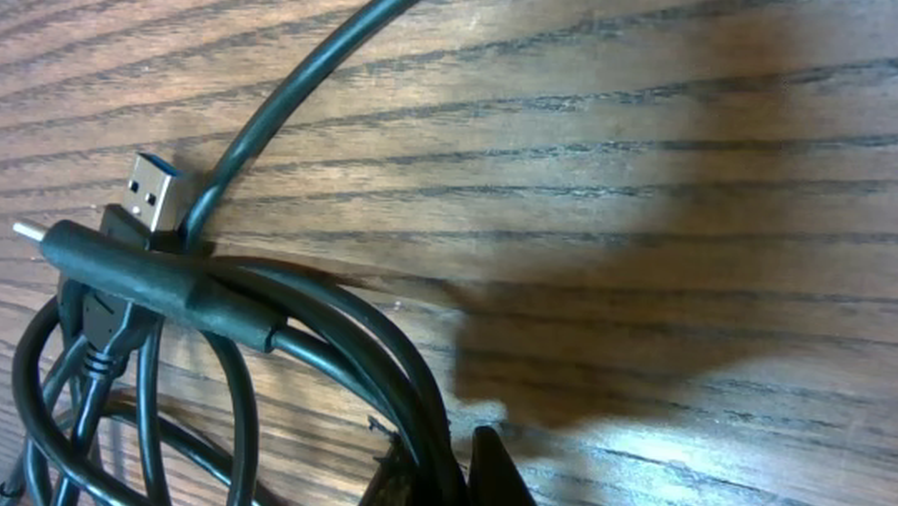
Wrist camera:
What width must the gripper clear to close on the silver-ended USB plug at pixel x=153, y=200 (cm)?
1.3 cm
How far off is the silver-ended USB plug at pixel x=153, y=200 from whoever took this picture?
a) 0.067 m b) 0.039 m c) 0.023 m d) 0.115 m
d
